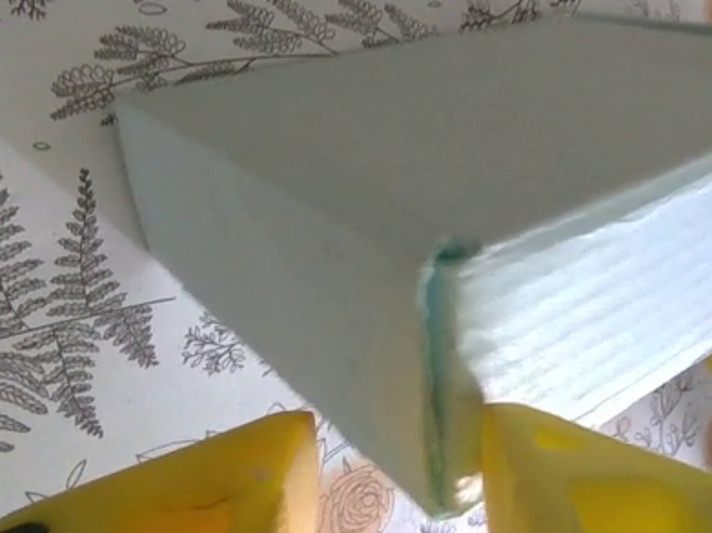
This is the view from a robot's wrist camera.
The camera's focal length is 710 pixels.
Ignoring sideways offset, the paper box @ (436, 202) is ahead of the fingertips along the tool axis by 20 mm.
